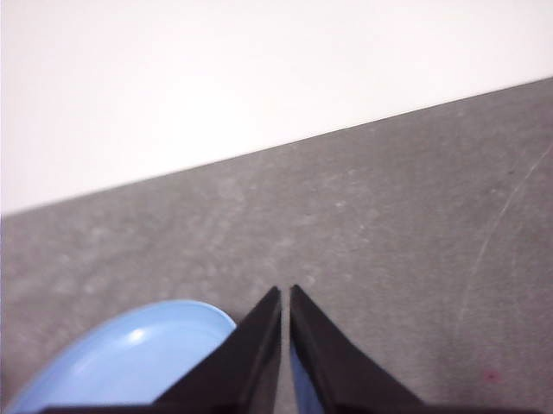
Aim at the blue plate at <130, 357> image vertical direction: down
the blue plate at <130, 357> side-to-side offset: 14 cm left
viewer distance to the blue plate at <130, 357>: 35 cm
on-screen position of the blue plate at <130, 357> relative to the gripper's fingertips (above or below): below
